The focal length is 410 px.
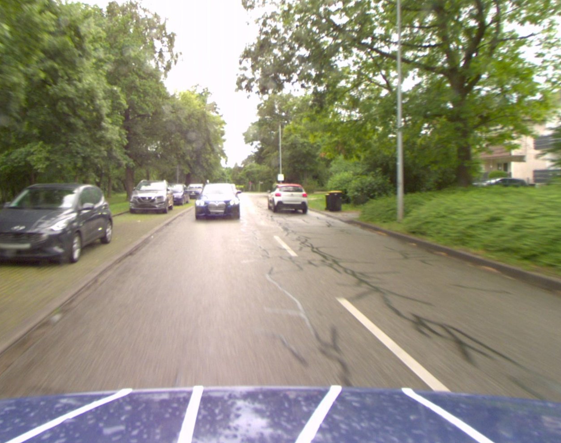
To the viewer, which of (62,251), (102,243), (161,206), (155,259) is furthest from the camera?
(161,206)

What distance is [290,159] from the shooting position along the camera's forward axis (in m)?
49.2

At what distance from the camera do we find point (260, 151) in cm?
7019

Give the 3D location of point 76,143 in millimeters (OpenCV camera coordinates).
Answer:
(-6221, -2344, 11256)

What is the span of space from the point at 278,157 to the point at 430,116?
155ft

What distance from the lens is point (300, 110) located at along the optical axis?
52.0 metres

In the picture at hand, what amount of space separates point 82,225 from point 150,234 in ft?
15.5

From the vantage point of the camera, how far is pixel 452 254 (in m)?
10.1

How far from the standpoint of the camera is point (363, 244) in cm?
1199

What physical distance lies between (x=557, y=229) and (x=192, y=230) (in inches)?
370

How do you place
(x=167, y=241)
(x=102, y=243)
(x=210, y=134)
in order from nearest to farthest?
(x=102, y=243)
(x=167, y=241)
(x=210, y=134)

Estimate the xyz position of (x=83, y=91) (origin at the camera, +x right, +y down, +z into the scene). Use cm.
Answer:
(-605, -393, 1120)

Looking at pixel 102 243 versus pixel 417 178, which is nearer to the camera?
pixel 102 243

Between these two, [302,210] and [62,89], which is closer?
[62,89]

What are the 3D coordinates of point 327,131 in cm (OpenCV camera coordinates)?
(198, -426, 1960)

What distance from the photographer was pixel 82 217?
760 centimetres

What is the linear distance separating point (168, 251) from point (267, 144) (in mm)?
60360

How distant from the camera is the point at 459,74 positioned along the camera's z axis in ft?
51.2

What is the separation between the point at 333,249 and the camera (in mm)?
10899

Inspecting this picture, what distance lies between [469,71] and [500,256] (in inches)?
340

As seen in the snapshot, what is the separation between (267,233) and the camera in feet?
43.1

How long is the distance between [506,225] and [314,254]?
384cm

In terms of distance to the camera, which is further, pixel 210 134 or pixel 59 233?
pixel 210 134
